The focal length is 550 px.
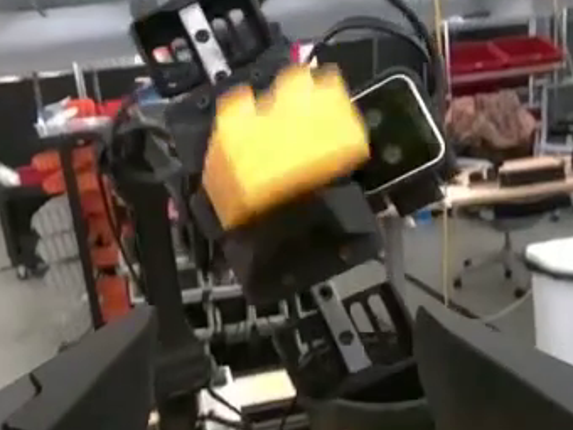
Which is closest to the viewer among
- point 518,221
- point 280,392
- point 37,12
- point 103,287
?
point 280,392

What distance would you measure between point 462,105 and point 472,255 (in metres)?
0.989

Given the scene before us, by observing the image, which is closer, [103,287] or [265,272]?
[265,272]

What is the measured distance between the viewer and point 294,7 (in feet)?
15.884

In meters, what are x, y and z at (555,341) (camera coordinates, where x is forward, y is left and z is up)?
(2.031, -0.952, -0.455)

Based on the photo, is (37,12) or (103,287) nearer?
(103,287)

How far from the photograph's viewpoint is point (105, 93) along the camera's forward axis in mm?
4346

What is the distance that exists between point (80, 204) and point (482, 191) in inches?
71.89

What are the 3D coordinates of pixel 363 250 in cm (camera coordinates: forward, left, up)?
(21.7, -2.9, -1.4)

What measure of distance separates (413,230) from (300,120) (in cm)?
431.7

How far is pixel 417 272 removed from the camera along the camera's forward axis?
3587 mm

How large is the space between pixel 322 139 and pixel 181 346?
0.535 meters

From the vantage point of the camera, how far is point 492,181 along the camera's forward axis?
256.8 centimetres

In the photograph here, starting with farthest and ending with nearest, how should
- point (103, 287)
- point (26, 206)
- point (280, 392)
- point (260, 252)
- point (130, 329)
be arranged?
point (26, 206) → point (103, 287) → point (280, 392) → point (260, 252) → point (130, 329)

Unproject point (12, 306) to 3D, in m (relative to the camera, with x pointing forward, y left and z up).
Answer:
(3.652, 1.941, -0.643)

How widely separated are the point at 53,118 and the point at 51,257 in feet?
2.240

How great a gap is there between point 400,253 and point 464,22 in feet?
10.697

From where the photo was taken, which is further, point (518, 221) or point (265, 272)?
point (518, 221)

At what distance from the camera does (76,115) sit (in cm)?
245.1

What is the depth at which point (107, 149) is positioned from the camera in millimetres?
540

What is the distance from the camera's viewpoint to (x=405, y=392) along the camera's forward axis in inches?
25.50

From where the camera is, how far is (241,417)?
0.716 metres

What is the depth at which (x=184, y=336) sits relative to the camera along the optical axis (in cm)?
64.1
